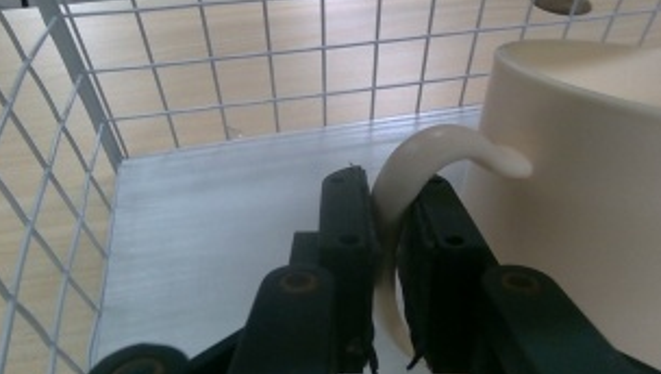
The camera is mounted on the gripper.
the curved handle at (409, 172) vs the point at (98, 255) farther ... The point at (98, 255).
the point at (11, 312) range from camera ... 12 cm.
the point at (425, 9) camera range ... 37 cm.
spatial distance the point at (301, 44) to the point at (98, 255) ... 20 cm.
